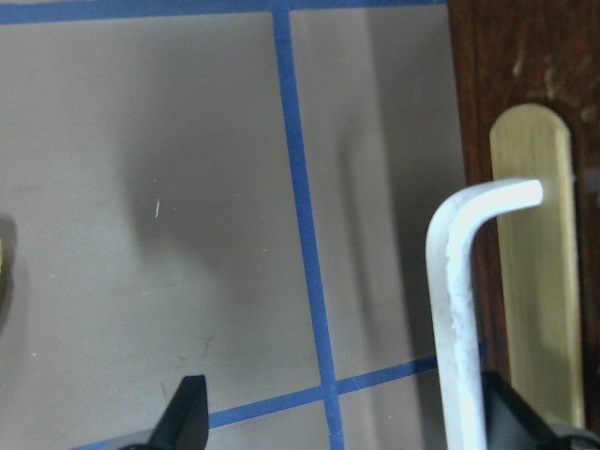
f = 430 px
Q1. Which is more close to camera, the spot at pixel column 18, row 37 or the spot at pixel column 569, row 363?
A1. The spot at pixel column 569, row 363.

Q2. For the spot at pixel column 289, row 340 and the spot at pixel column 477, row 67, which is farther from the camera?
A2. The spot at pixel column 289, row 340.

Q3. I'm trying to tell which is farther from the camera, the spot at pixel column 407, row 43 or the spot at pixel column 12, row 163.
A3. The spot at pixel column 407, row 43.

